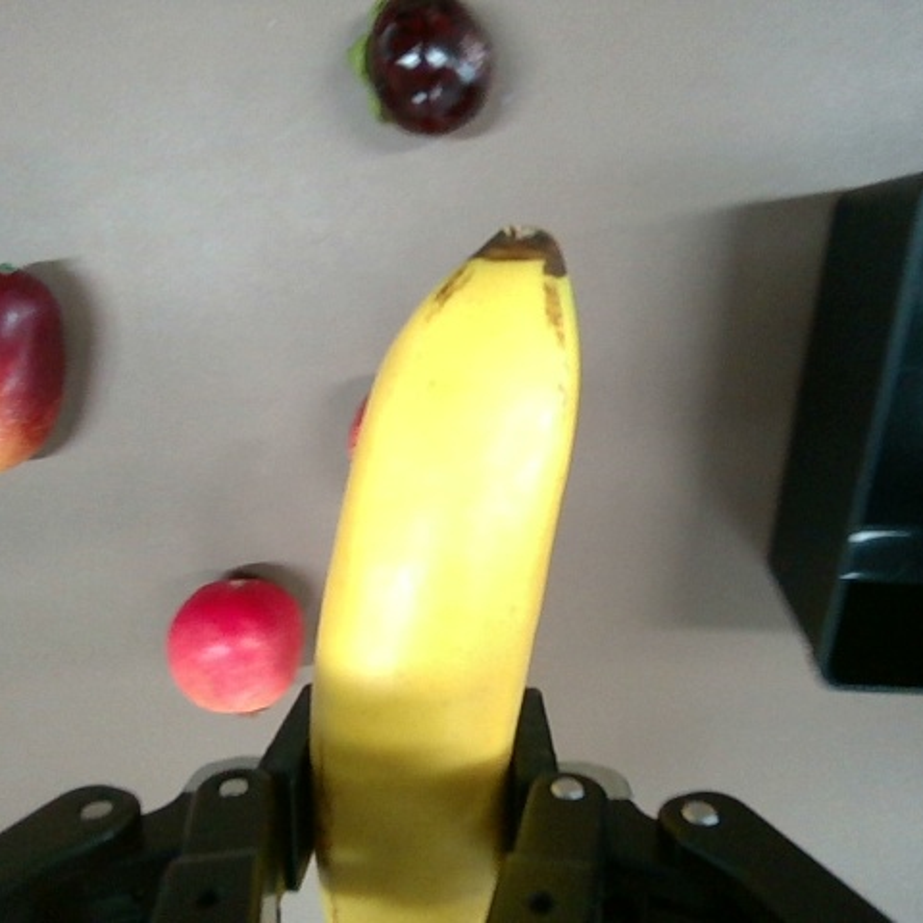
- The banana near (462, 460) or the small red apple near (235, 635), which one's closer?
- The banana is nearer the lens.
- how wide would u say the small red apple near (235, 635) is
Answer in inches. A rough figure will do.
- Approximately 3 inches.
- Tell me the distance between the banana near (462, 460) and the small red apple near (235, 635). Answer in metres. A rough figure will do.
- Approximately 0.34 metres.
